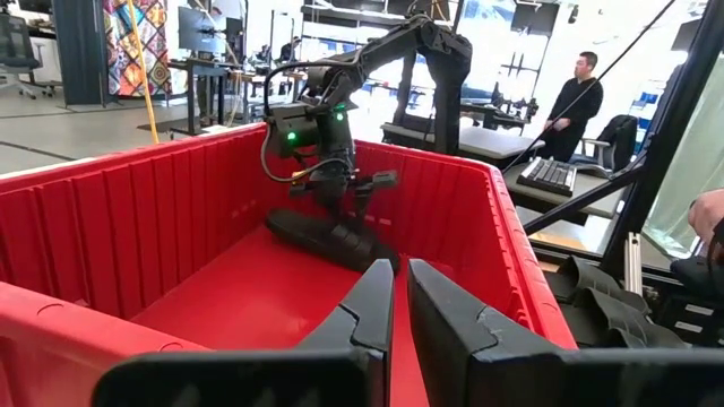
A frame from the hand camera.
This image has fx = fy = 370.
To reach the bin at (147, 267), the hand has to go left.
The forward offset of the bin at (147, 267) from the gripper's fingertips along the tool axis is 282 millimetres.
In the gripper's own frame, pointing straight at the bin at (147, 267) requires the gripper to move down.
